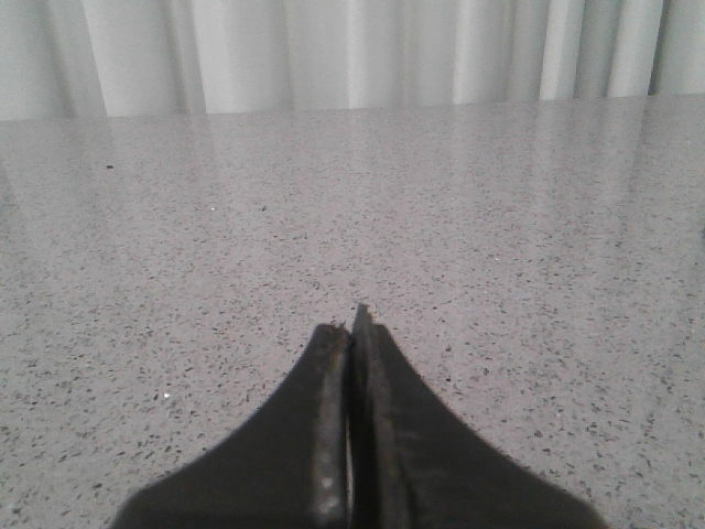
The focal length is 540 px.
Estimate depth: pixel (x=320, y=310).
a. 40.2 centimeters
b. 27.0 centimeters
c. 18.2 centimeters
b. 27.0 centimeters
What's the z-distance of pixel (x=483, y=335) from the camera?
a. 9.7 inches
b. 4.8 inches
a. 9.7 inches
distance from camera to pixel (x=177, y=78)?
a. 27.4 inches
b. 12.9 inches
a. 27.4 inches
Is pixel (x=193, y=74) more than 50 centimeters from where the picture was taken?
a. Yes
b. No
a. Yes
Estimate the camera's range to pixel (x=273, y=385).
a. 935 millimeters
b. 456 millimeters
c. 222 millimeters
c. 222 millimeters
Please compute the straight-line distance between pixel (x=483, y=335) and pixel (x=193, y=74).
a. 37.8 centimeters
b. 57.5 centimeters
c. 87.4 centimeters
b. 57.5 centimeters
